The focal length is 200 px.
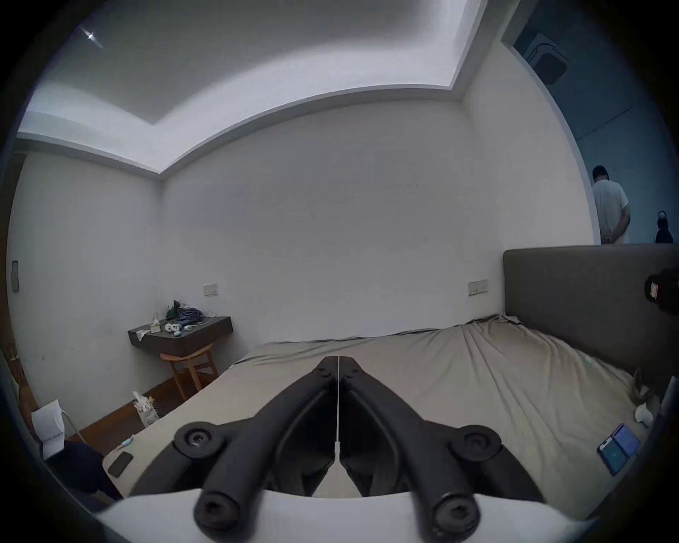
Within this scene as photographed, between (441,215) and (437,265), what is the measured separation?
359 mm

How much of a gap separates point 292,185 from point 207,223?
892 millimetres

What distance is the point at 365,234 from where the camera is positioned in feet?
4.52

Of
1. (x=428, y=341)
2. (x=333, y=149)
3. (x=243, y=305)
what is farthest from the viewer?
(x=243, y=305)

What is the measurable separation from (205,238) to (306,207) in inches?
39.57

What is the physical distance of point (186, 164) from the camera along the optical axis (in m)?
1.54

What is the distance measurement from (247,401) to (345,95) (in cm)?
209.8

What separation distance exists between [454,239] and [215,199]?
6.624 ft

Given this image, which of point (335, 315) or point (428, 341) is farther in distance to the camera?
point (335, 315)

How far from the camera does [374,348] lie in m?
1.22

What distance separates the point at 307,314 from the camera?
1473 mm

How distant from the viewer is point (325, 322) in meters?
1.46

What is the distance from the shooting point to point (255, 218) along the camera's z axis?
1.48 metres

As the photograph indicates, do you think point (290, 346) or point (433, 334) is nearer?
point (433, 334)

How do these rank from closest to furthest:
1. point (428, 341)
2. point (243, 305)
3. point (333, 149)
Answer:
point (428, 341) < point (333, 149) < point (243, 305)

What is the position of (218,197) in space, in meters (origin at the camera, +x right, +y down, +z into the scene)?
(-1.091, -0.676, 1.525)

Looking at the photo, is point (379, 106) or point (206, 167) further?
point (206, 167)

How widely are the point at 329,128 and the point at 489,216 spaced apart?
4.689ft

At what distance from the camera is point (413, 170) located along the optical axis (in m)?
1.29

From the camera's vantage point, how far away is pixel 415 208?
131.4 cm

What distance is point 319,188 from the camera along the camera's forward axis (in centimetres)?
139.8

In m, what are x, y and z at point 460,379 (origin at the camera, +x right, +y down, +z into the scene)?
(0.529, 0.468, 0.695)

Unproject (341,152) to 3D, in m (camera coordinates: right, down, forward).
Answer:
(0.013, -0.910, 1.355)
